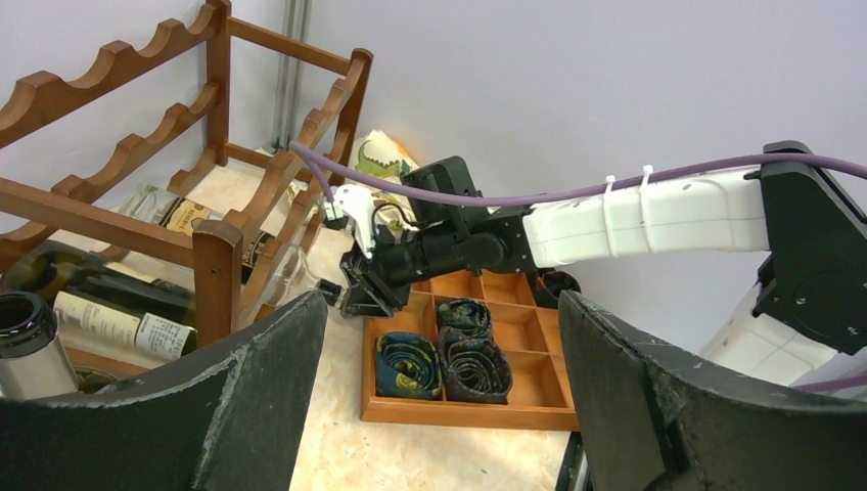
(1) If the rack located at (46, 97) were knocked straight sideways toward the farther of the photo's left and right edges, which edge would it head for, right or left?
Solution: Right
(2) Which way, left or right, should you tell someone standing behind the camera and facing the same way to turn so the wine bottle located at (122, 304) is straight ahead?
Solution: Left
